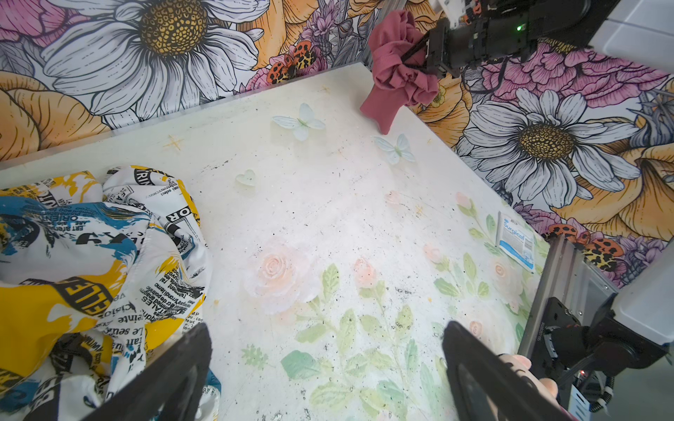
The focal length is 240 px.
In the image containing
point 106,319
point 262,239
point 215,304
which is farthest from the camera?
point 262,239

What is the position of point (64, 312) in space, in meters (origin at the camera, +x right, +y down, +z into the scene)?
(-0.181, 0.069, 0.160)

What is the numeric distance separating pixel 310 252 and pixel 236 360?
0.556ft

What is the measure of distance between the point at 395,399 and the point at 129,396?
14.57 inches

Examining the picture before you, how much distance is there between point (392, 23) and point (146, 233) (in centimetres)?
51.2

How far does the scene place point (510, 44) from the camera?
348mm

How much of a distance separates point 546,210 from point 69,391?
903 mm

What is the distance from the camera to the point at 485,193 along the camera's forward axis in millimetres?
613

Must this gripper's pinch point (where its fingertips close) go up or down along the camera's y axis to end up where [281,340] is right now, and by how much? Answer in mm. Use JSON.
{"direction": "down", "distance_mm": 124}

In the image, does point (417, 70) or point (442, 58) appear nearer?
point (442, 58)

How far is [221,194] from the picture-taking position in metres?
0.397

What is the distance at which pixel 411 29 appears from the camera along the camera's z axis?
45.5 cm

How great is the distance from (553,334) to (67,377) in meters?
0.667

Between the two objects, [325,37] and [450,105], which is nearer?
[325,37]

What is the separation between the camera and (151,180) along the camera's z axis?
12.21 inches

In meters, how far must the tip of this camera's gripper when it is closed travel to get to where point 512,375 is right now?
0.059

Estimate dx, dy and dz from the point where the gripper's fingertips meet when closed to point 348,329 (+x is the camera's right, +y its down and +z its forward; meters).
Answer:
(0.028, 0.127, 0.261)

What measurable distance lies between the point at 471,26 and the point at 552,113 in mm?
340

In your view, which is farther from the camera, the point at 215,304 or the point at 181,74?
the point at 181,74

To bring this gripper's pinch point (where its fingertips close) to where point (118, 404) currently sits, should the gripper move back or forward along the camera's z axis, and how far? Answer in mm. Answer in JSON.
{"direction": "back", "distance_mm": 35}

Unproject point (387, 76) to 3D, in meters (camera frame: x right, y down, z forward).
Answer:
(0.115, -0.240, 0.476)

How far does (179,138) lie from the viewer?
0.423m

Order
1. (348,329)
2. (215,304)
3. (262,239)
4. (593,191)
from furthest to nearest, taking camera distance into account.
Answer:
1. (593,191)
2. (262,239)
3. (348,329)
4. (215,304)

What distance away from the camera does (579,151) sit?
53.8 cm

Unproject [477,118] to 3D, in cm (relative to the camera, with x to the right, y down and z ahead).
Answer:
(40.9, -22.0, 65.2)

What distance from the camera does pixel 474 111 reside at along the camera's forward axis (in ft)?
2.134

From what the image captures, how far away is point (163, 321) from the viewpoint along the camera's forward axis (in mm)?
237
